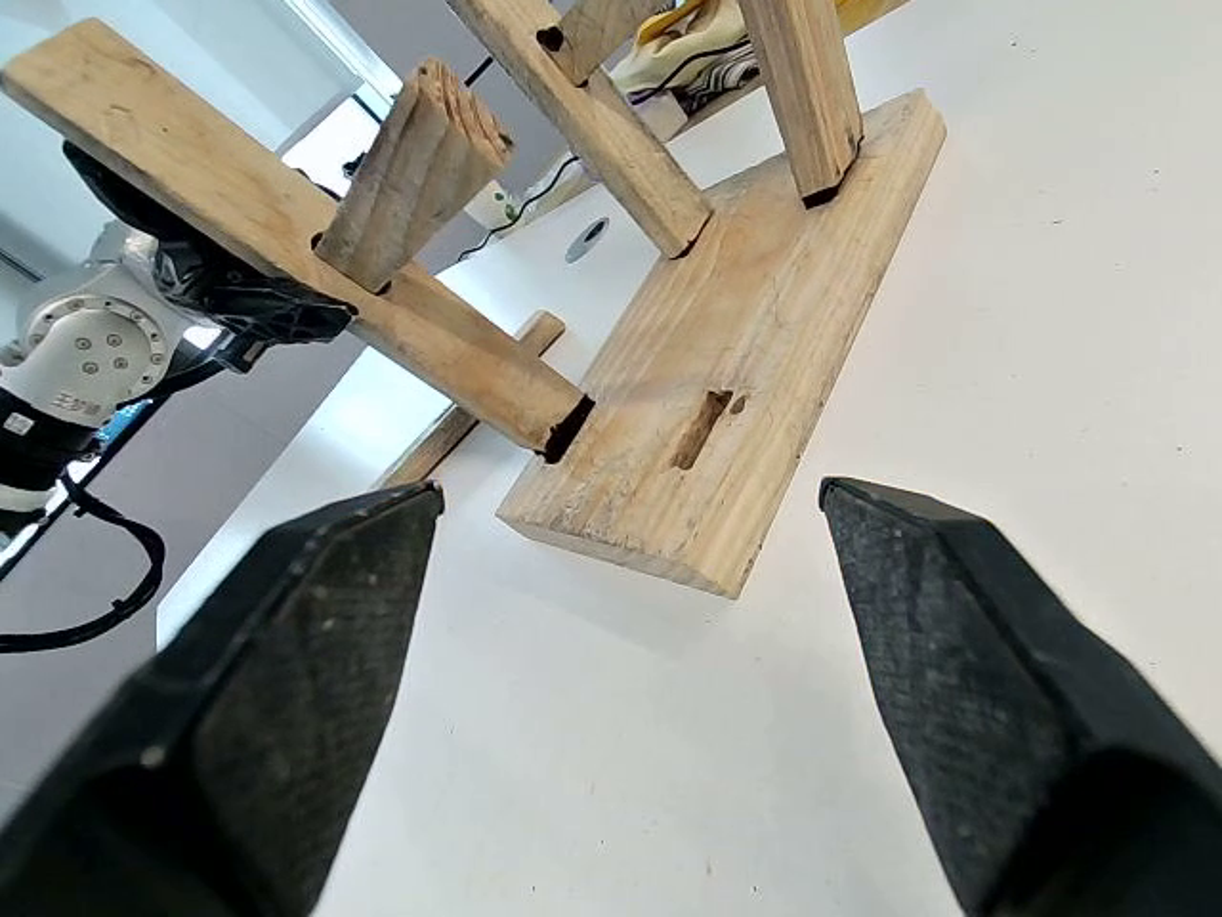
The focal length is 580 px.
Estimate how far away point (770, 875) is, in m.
0.13
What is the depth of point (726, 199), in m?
0.30
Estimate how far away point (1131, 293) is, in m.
0.15
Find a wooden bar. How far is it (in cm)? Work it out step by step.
Pixel: (592, 115)
Endpoints: (560, 131), (612, 86)
Apparent span = sqrt((612 - 560)^2 + (131 - 86)^2) = 69 px
Physical span ≈ 3.2 cm
Depth = focal length * physical span / apparent span = 580 * 3.2 / 69 = 26.9 cm
